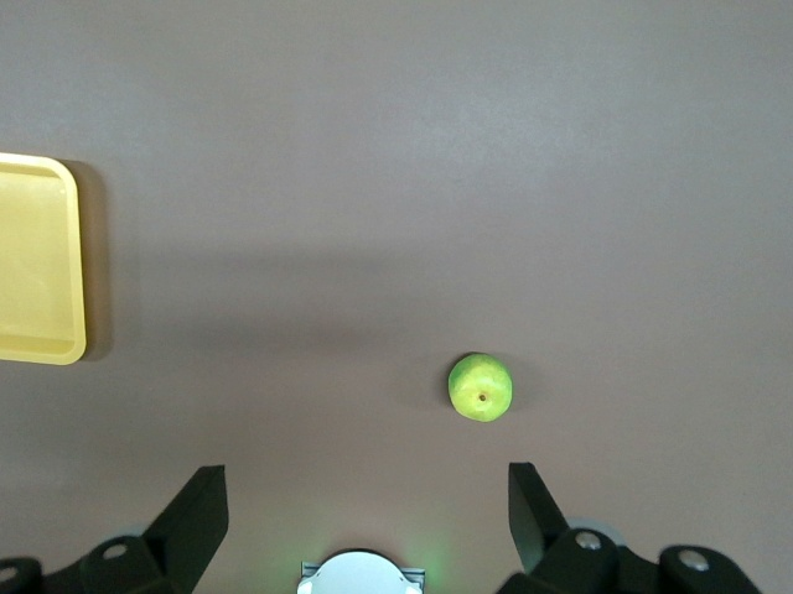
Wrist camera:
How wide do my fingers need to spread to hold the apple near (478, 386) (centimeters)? 8
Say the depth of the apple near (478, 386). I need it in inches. 23
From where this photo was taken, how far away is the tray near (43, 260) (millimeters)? 619
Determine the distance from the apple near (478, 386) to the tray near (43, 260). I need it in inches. 23
